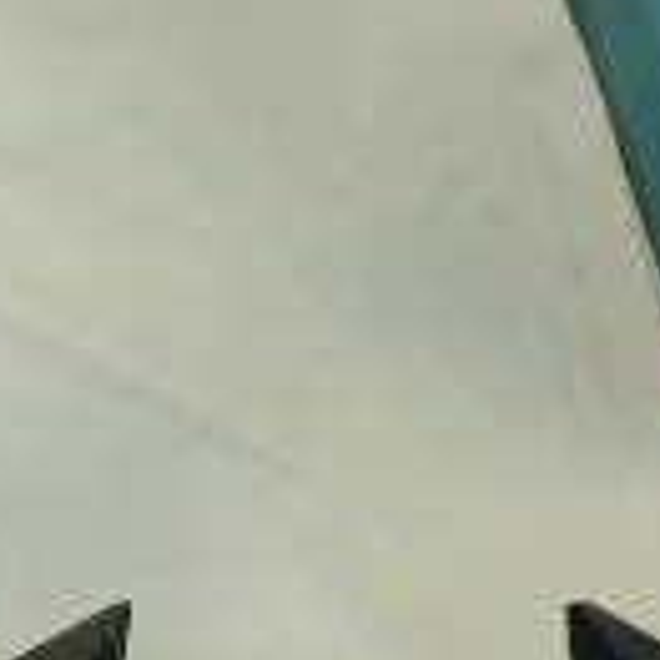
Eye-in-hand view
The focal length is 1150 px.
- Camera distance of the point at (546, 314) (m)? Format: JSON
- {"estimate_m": 0.228}
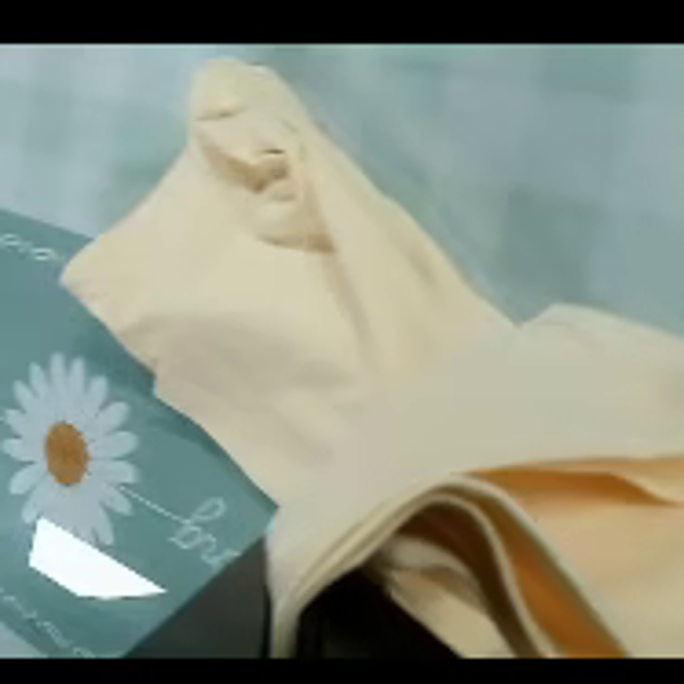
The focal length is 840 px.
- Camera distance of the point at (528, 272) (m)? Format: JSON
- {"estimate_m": 0.361}
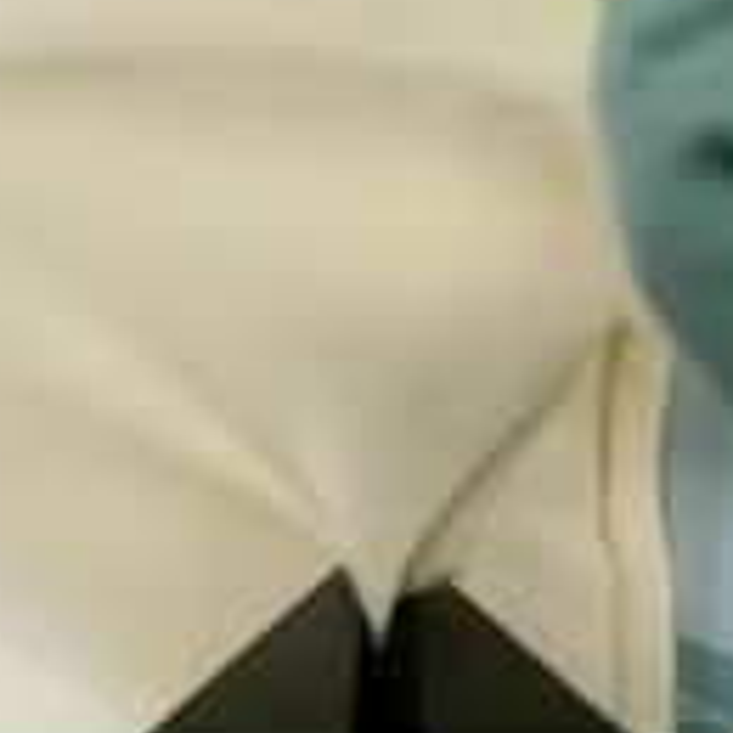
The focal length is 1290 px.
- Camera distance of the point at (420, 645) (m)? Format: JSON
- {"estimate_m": 0.161}
